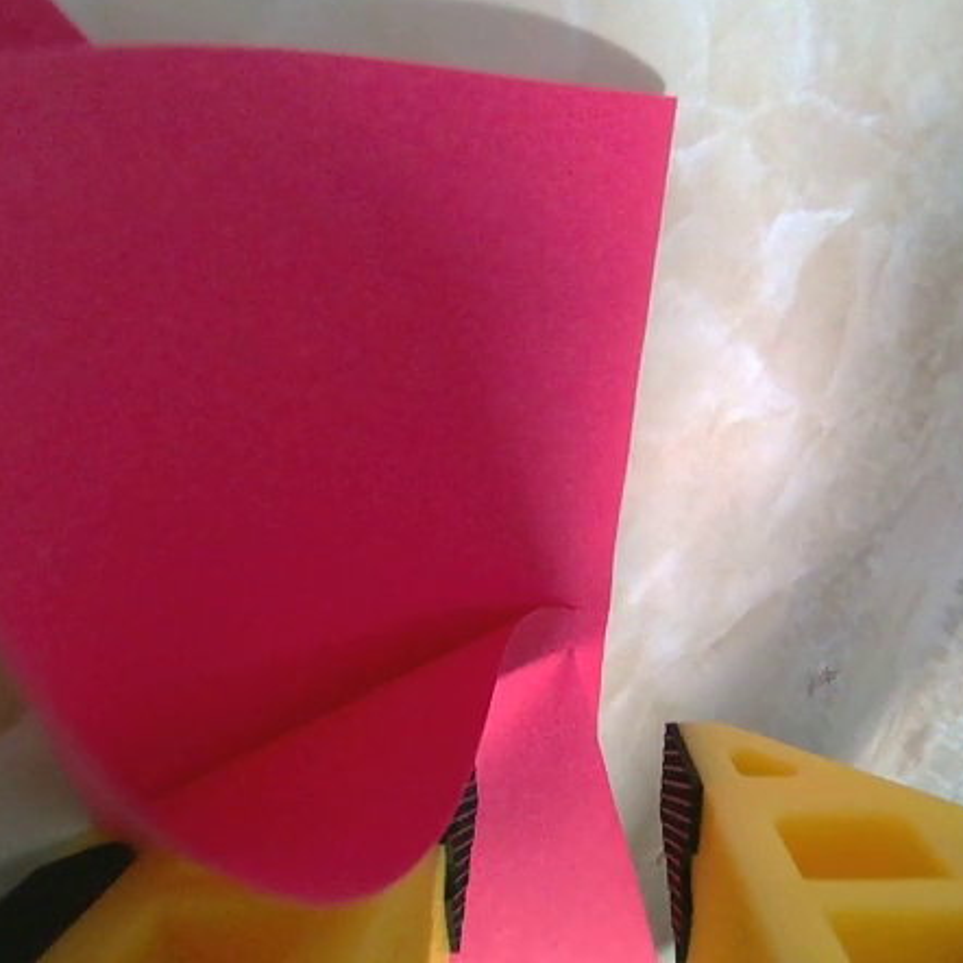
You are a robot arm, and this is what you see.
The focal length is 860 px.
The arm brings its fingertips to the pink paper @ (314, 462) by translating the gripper 2.0 cm left, 4.2 cm up and 1.1 cm back.
